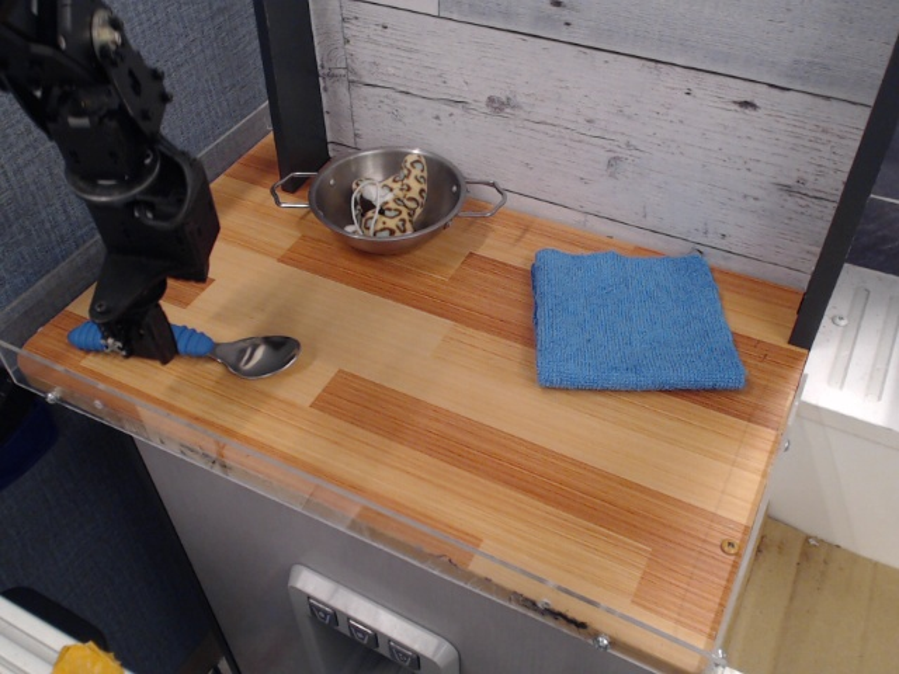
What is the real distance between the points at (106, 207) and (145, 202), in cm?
2.1
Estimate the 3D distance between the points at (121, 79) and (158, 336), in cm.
13.4
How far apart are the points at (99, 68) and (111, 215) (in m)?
0.081
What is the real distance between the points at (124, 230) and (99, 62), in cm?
9.2
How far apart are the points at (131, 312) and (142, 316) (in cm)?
0.6
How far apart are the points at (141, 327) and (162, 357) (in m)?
0.031
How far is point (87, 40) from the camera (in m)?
0.298
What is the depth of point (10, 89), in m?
0.322
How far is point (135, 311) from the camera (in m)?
0.398
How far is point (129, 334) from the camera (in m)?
0.401
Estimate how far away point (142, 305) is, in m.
0.400
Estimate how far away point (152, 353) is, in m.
0.439
